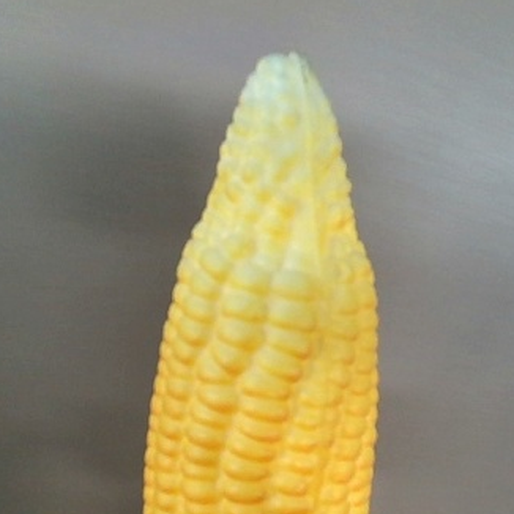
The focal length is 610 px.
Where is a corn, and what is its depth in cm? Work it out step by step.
Location: (260, 429)
Edge pixels: (156, 377), (376, 393)
Size in the image = √((376 − 156)² + (393 − 377)²) = 221 px
Physical size ≈ 4.0 cm
Depth = focal length × physical size / size in the image = 610 × 4.0 / 221 = 11.0 cm
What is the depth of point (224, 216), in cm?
10.4
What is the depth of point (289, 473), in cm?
10.6
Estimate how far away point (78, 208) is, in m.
0.21
